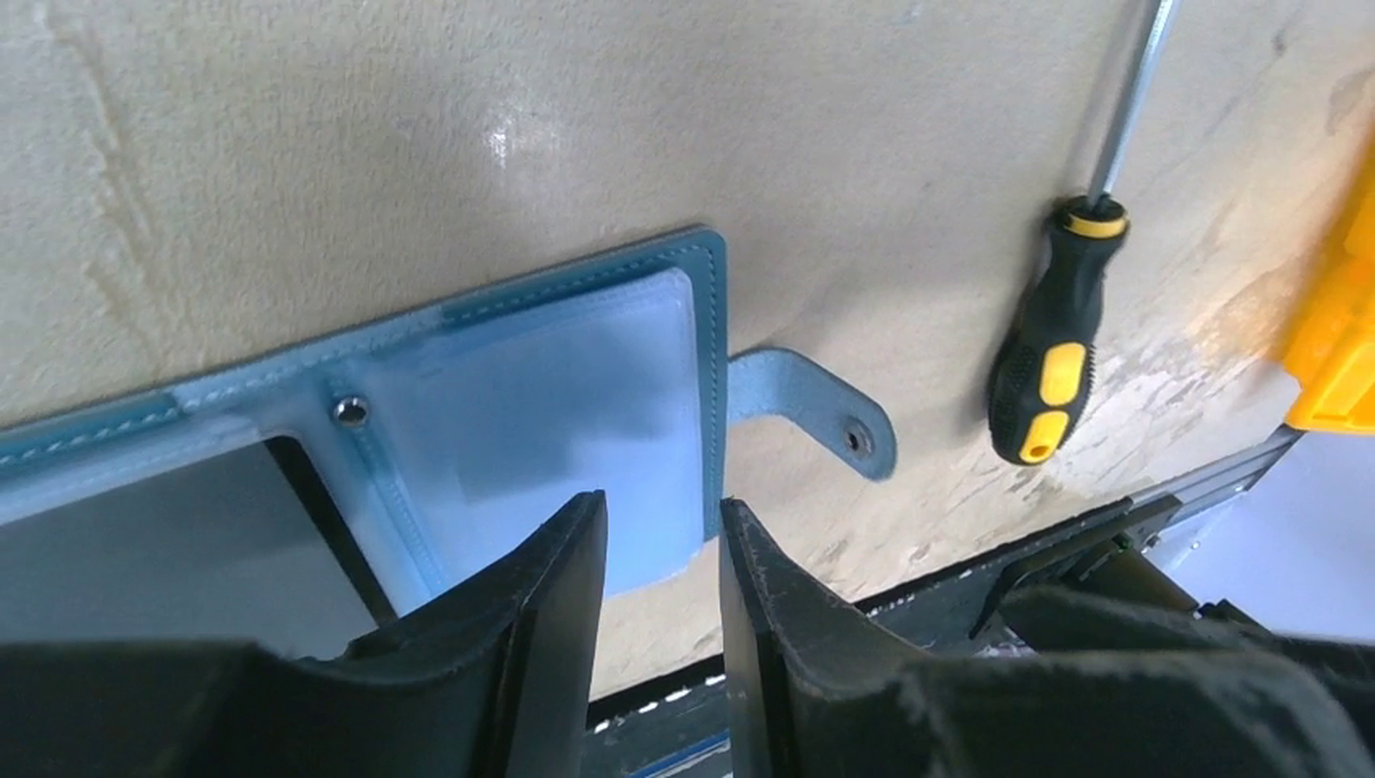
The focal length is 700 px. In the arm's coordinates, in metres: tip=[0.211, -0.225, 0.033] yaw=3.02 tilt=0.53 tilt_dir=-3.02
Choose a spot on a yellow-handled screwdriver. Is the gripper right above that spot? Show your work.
Yellow-handled screwdriver: at (1043, 365)
Where the gripper would land: (624, 455)
Gap right in the image ≈ 0.143 m
Gap up in the image ≈ -0.023 m, ignoring height (the point only appears above the landing spot because of the viewpoint)
Image right, in the arm's axes = (cos(yaw), sin(yaw)) = (cos(3.02), sin(3.02)) = (-0.993, 0.121)
Image up, in the arm's axes = (-sin(yaw), cos(yaw)) = (-0.121, -0.993)
Move = gap right · image right + gap up · image up = 0.143 · (-0.993, 0.121) + (-0.023) · (-0.121, -0.993) = (-0.139, 0.040) m
New position = tip + move = (0.211, -0.225) + (-0.139, 0.040) = (0.072, -0.185) m
Length of the move = √((-0.139)² + 0.040²) = 0.145 m
Lined up (within 0.02 m)? 0.145 ≥ 0.02, so no
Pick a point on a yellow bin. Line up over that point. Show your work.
Yellow bin: at (1330, 355)
Where the gripper would land: (624, 455)
Gap right in the image ≈ 0.418 m
Gap up in the image ≈ -0.116 m, ignoring height (the point only appears above the landing spot because of the viewpoint)
Image right, in the arm's axes = (cos(yaw), sin(yaw)) = (cos(3.02), sin(3.02)) = (-0.993, 0.121)
Image up, in the arm's axes = (-sin(yaw), cos(yaw)) = (-0.121, -0.993)
Move = gap right · image right + gap up · image up = 0.418 · (-0.993, 0.121) + (-0.116) · (-0.121, -0.993) = (-0.401, 0.166) m
New position = tip + move = (0.211, -0.225) + (-0.401, 0.166) = (-0.190, -0.059) m
Length of the move = √((-0.401)² + 0.166²) = 0.434 m
Lined up already (within 0.02 m)? 0.434 ≥ 0.02, so no
